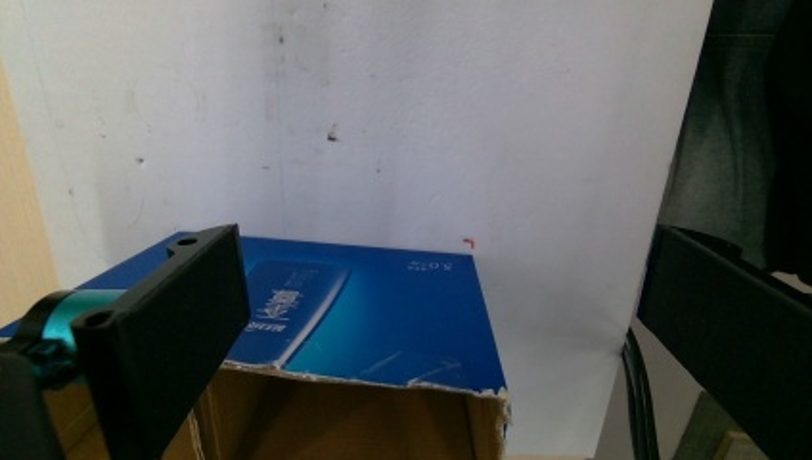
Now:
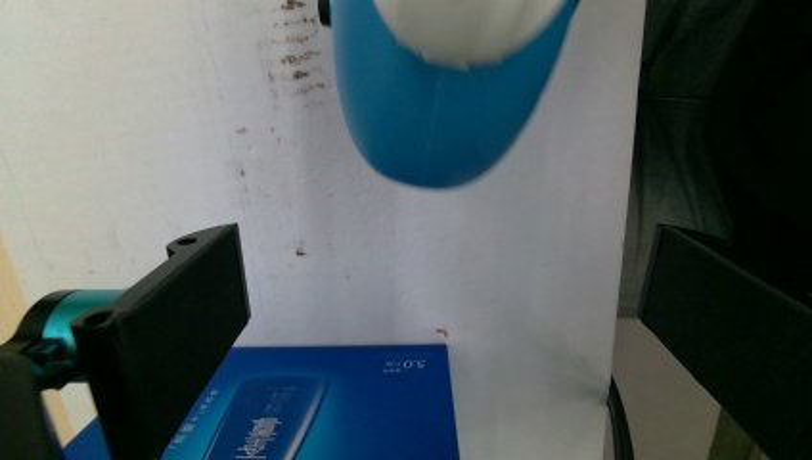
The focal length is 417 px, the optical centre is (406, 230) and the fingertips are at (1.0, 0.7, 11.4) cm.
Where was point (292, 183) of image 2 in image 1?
[333, 57]
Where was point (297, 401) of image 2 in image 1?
[319, 281]
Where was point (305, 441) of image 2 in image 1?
[328, 314]
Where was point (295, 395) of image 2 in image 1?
[317, 276]
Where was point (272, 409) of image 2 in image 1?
[293, 284]
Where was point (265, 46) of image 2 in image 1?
out of view
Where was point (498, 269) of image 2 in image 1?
[538, 179]
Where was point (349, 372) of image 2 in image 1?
[372, 265]
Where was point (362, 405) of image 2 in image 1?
[388, 291]
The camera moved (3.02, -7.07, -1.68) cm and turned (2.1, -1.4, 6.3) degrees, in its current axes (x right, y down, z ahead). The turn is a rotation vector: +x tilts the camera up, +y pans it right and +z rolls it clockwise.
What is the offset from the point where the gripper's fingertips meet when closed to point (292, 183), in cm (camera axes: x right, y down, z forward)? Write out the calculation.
Match in image 1: (333, 57)
Lens distortion: small
Corrected for the turn = (333, 57) rotated by (-2.1, 1.4, -6.3) degrees = (327, 84)
Disparity in y = 84 − 183 = -99 px
Pixels from centre = 84 − 230 = -146 px
Depth = (focal length × move down − pixels from centre × move ahead) / disparity = (417 × (-7.07) − (-146) × (-1.68)) / (-99) = (-2948.19 − 245.28) / (-99) = -3193.47 / (-99) = 32.3 cm
Right of the camera = (x − centre x) × depth / focal length = (292 − 406) × 32.3 / 417 = -8.8 cm
Down from the camera = (y − centre y) × depth / focal length = (183 − 230) × 32.3 / 417 = -3.6 cm
Offset = (right, down, depth) − fingertips = (-8.8, -3.6, 32.3) − (1.0, 0.7, 11.4) = (-9.8, -4.3, 20.9) cm
If I closed now, would that point be between the fingertips? no
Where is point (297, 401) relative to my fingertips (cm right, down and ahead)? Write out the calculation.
Match in image 1: (319, 281)
Lens distortion: small
Corrected for the turn = (319, 281) rotated by (-2.1, 1.4, -6.3) degrees = (336, 305)
Disparity in y = 305 − 401 = -96 px
Pixels from centre = 305 − 230 = 75 px
Depth = (focal length × move down − pixels from centre × move ahead) / disparity = (417 × (-7.07) − 75 × (-1.68)) / (-96) = (-2948.19 − (-126)) / (-96) = -2822.19 / (-96) = 29.4 cm
Right of the camera = (x − centre x) × depth / focal length = (297 − 406) × 29.4 / 417 = -7.7 cm
Down from the camera = (y − centre y) × depth / focal length = (401 − 230) × 29.4 / 417 = 12.1 cm
Offset = (right, down, depth) − fingertips = (-7.7, 12.1, 29.4) − (1.0, 0.7, 11.4) = (-8.7, 11.4, 18.0) cm
If I closed now, would that point be between the fingertips? no
